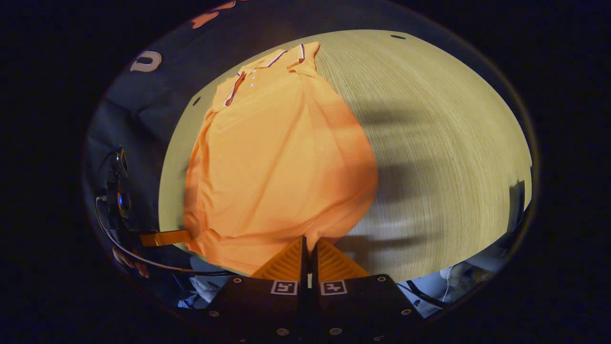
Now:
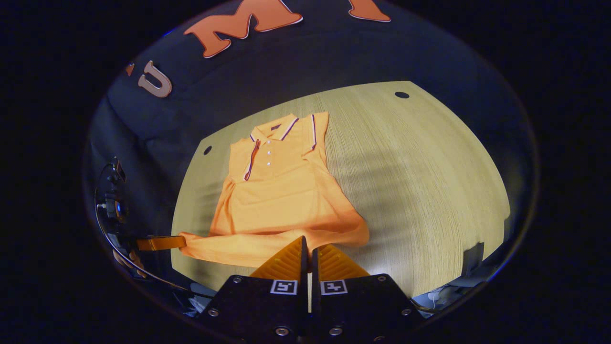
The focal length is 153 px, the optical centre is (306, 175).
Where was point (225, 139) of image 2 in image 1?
[213, 86]
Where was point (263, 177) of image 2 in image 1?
[245, 97]
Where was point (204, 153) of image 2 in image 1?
[193, 104]
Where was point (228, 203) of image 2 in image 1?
[206, 133]
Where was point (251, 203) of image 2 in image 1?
[228, 124]
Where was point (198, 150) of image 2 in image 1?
[188, 105]
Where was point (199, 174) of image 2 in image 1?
[187, 123]
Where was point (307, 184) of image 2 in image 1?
[293, 89]
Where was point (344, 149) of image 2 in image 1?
[336, 60]
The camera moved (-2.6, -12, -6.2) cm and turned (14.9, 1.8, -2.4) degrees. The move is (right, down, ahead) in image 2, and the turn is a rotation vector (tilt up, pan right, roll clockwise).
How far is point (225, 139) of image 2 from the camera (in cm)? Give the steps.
Match in image 1: (213, 86)
Lens distortion: too large to triangulate
Depth by eye ~ 56.4 cm
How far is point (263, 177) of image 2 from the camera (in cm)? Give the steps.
Match in image 1: (245, 97)
Lens distortion: too large to triangulate
Depth by eye ~ 36.0 cm
